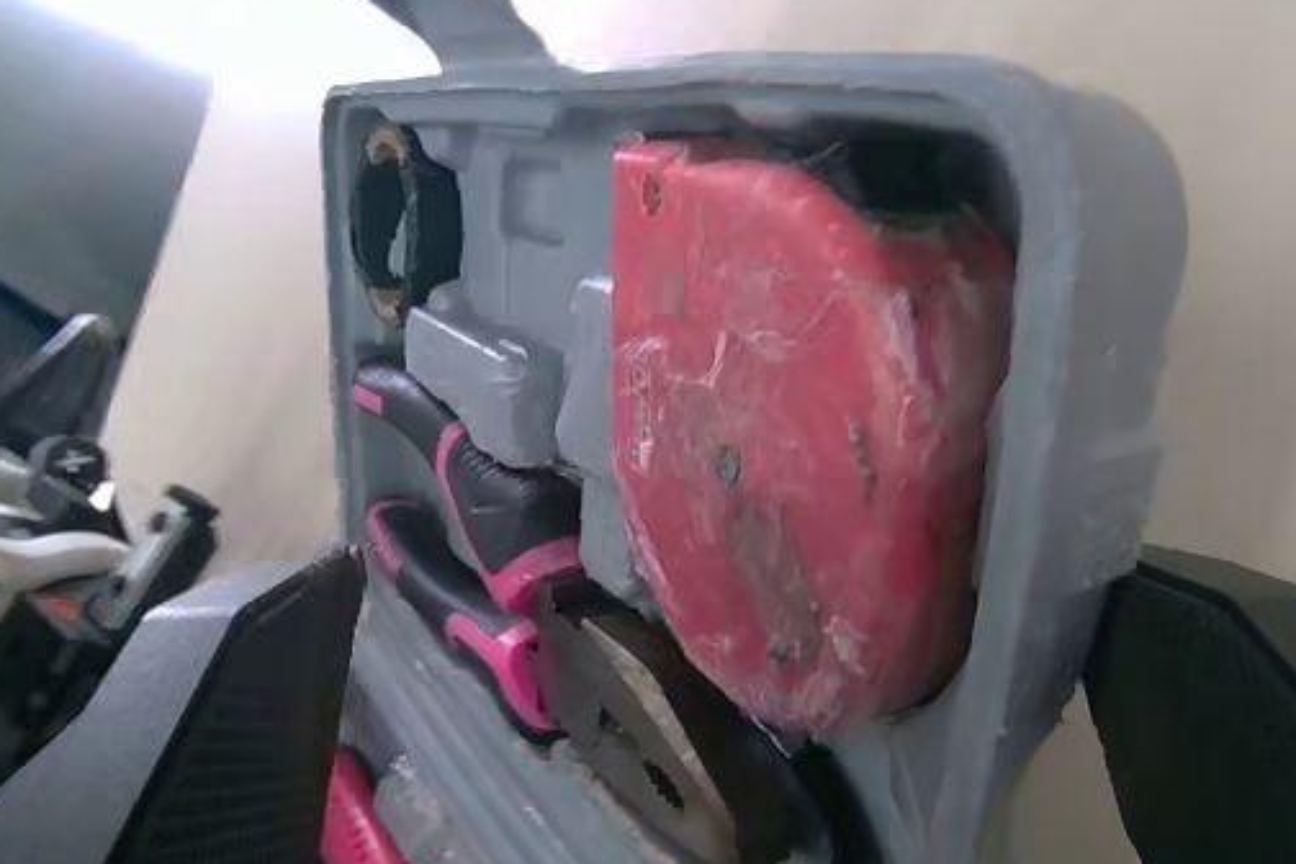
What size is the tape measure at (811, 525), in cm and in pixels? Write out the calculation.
Physical size ~ 5.2 cm
Opposite edges: (811, 163), (811, 736)
Apparent size = 736 - 163 = 573 px
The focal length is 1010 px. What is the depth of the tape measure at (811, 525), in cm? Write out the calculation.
Distance from the camera = focal length * physical size / apparent size = 1010 * 5.2 / 573 = 9.2 cm
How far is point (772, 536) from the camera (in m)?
0.096
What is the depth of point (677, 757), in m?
0.129
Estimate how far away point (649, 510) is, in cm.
11.7
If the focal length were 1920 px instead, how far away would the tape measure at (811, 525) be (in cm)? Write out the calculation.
Distance from the camera = focal length * physical size / apparent size = 1920 * 5.2 / 573 = 17.4 cm
